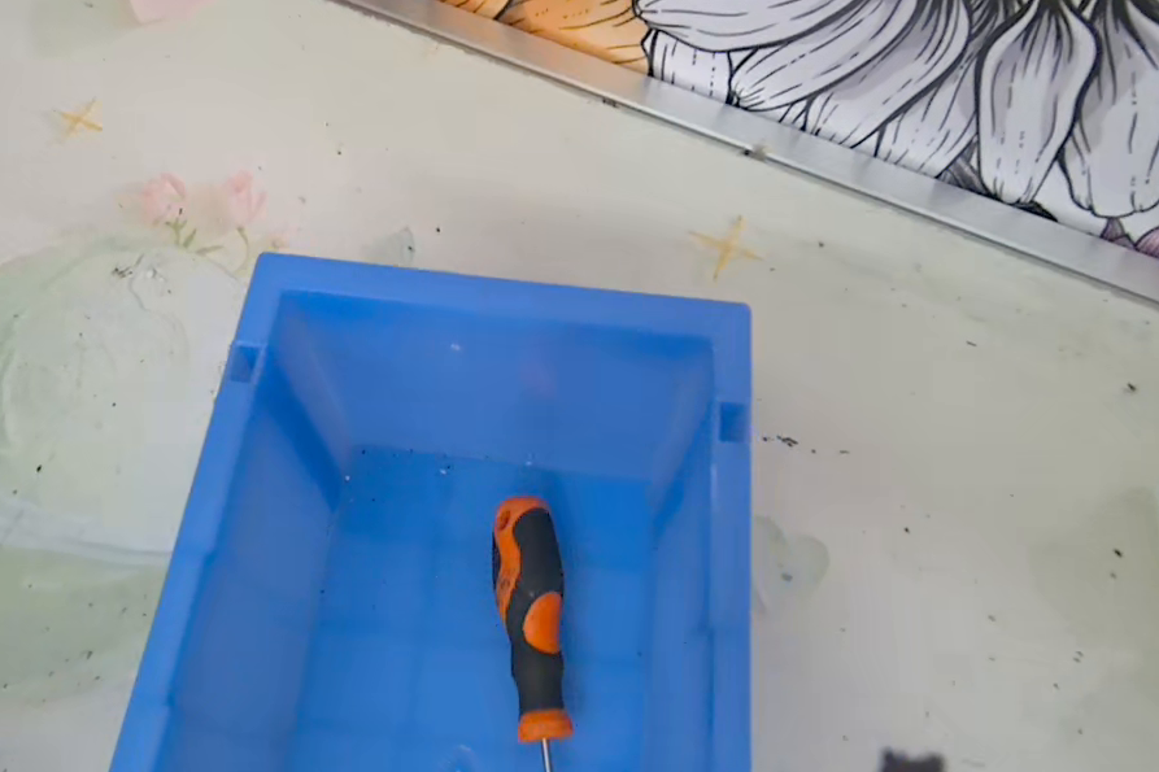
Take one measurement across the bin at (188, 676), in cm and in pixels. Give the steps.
Real size ≈ 15.0 cm
Edges: (140, 670), (749, 670)
Size in the image = 749 - 140 = 609 px
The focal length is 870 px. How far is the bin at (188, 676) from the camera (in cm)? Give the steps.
Distance from the camera = focal length * real size / size in the image = 870 * 15.0 / 609 = 21.4 cm
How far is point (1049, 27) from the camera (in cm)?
34.9
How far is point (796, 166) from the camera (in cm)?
42.4
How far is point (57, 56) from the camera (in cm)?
46.3
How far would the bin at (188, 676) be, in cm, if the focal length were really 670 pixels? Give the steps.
Distance from the camera = focal length * real size / size in the image = 670 * 15.0 / 609 = 16.5 cm
